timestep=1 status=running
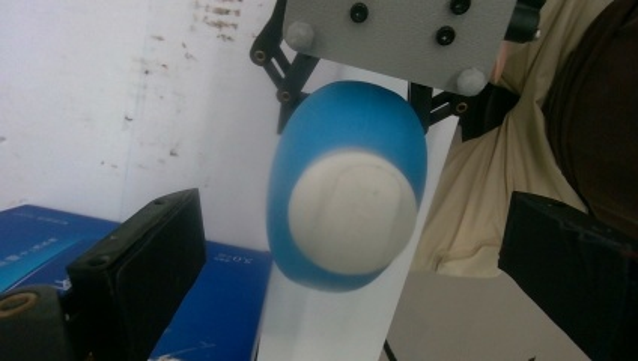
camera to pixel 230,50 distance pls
About 29.4 centimetres.
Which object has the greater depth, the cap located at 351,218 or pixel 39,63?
Farther: pixel 39,63
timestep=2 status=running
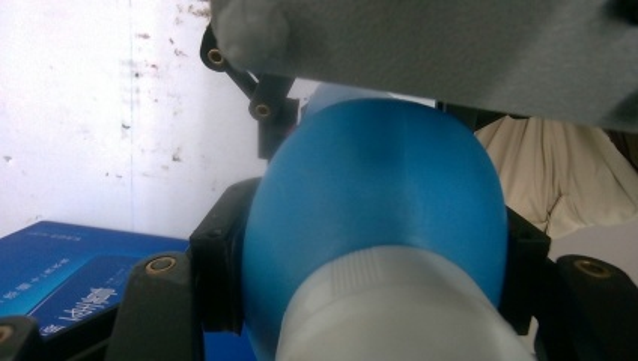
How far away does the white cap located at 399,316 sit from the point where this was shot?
About 4.6 centimetres from the camera.
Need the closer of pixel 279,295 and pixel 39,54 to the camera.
Pretty sure it's pixel 279,295.
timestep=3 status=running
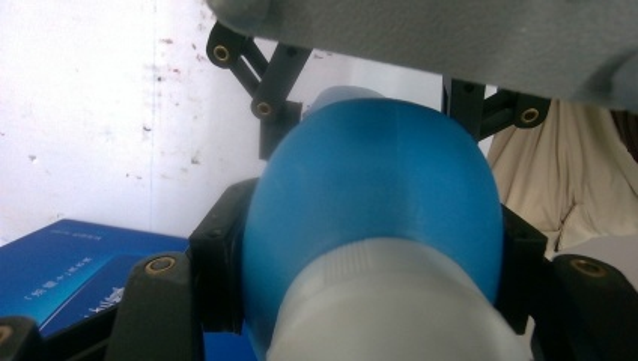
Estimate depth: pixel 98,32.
27.4 centimetres.
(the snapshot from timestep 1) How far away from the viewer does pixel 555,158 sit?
Around 38.7 centimetres.
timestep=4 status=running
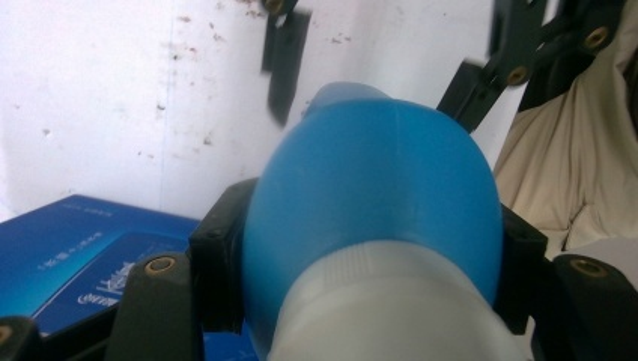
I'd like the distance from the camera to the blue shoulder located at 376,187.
Close to 6.9 centimetres.
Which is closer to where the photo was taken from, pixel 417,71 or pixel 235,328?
pixel 235,328
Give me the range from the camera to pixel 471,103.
It's 9.8 centimetres away.
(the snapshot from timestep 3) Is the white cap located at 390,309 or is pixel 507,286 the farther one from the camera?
Pixel 507,286 is more distant.
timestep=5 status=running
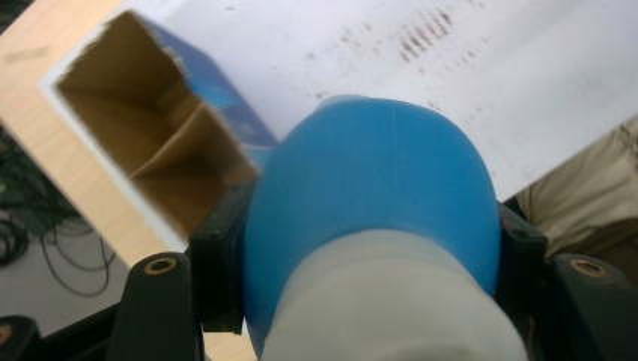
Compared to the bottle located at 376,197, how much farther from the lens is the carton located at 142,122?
The carton located at 142,122 sits 30.4 centimetres further back.
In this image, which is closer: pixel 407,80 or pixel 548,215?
Pixel 407,80 is closest.
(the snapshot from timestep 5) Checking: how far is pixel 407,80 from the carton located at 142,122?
Approximately 32.4 centimetres.
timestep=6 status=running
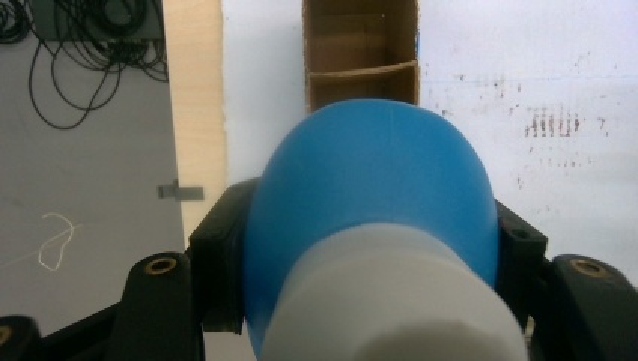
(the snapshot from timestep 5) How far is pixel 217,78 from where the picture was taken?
Estimated at 36.9 centimetres.
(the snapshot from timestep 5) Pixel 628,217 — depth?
Estimated at 49.0 centimetres.
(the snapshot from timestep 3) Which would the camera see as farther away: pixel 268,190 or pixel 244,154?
The more distant is pixel 244,154.
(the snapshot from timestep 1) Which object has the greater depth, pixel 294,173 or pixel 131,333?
That's pixel 294,173.
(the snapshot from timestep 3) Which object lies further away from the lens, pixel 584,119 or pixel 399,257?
I'd go with pixel 584,119.
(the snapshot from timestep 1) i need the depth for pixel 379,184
It's roughly 9.4 centimetres from the lens.
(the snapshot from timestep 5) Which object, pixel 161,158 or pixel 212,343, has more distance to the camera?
It's pixel 212,343.
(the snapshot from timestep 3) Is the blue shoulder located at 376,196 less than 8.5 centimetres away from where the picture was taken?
yes
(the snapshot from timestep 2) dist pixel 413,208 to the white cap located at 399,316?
Somewhere around 2.5 centimetres.
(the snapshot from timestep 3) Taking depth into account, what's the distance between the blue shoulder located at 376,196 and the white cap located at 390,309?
About 2.4 centimetres, straight-line.
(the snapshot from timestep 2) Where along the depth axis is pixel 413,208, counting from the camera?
It's 6.5 centimetres away.
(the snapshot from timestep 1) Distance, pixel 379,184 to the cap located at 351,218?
About 1.3 centimetres apart.
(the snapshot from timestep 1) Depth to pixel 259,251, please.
Estimated at 32.9 centimetres.
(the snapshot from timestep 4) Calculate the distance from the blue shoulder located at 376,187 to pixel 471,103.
They're about 5.1 centimetres apart.
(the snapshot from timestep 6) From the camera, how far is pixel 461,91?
Maybe 43.9 centimetres.
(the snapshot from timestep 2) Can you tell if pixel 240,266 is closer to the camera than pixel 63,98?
yes
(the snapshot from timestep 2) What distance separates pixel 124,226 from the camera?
31.0 centimetres, roughly.
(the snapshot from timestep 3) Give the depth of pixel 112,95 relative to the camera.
Depth: 28.6 centimetres.
